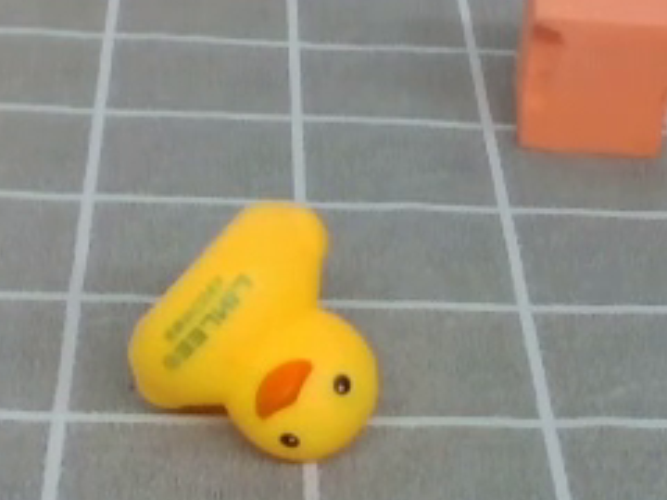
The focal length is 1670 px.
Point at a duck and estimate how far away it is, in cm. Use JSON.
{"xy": [257, 343], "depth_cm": 31.0}
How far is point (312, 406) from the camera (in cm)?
31.2
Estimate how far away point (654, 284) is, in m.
0.388
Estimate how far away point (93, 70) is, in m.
0.441
